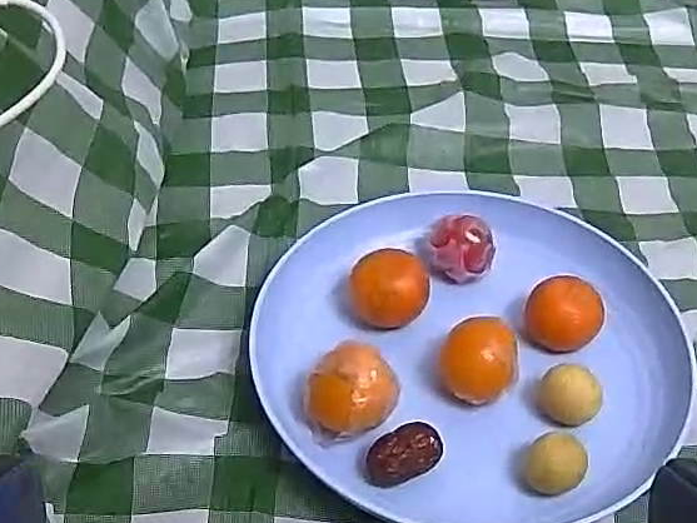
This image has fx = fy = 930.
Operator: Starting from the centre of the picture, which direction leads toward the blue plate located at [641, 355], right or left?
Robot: right
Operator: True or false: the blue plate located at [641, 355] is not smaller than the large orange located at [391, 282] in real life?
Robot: true
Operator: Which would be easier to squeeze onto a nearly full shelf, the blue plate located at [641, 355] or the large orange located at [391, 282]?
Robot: the large orange
